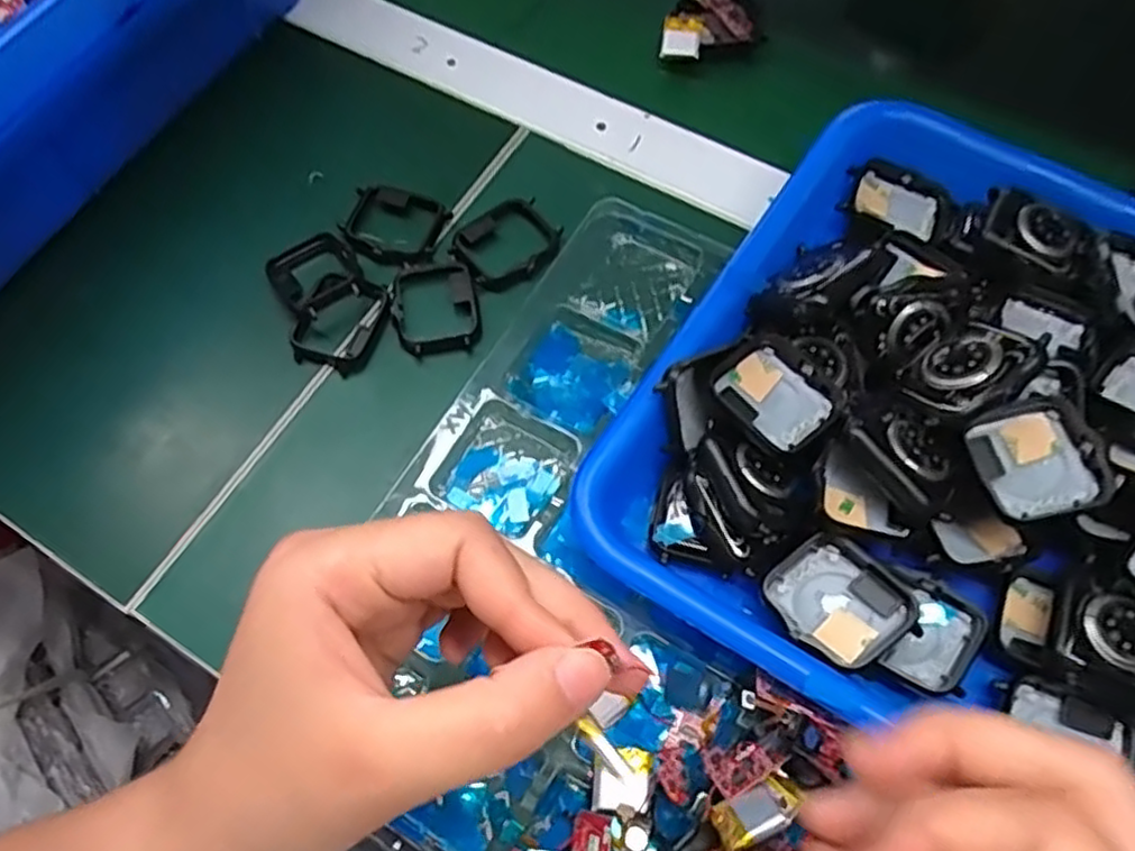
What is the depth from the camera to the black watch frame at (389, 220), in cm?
35.3
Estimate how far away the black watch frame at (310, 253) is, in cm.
34.2
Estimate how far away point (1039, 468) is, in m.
0.249
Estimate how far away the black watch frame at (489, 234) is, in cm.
34.3
